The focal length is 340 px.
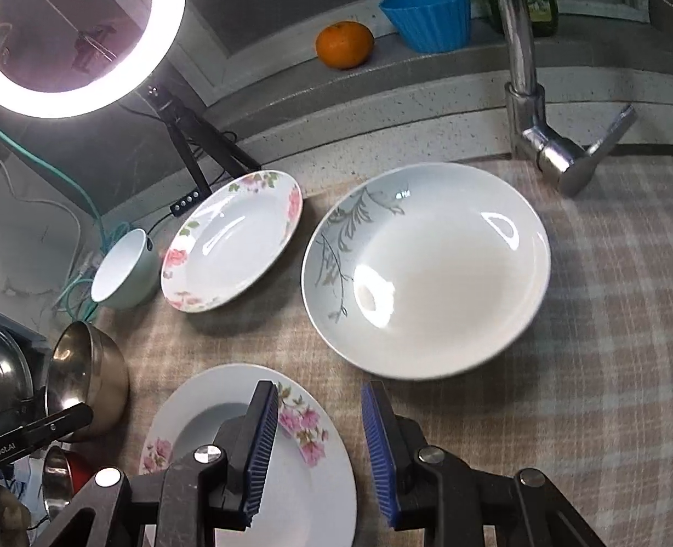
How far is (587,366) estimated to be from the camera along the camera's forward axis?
17.0 cm

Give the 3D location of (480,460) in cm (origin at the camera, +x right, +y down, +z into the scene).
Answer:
(9.0, 11.1, 17.1)

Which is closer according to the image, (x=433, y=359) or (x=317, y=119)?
(x=433, y=359)

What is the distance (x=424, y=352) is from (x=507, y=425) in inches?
2.90

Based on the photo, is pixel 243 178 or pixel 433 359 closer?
pixel 433 359

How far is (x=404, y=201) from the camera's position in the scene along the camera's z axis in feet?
0.938

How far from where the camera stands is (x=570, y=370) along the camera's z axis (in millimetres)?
173

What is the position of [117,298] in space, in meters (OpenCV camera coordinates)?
(-0.254, 0.024, 0.334)

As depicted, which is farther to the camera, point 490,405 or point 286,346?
point 286,346

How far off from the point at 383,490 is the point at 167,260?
356mm

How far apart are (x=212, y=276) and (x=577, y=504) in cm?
37.7

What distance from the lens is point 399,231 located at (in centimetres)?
27.9

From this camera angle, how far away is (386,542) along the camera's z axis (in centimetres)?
16.2

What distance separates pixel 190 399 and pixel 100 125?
1.534 feet

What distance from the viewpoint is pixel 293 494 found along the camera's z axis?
0.614 ft

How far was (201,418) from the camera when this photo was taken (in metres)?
0.245

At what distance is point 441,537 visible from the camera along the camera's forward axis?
4.7cm
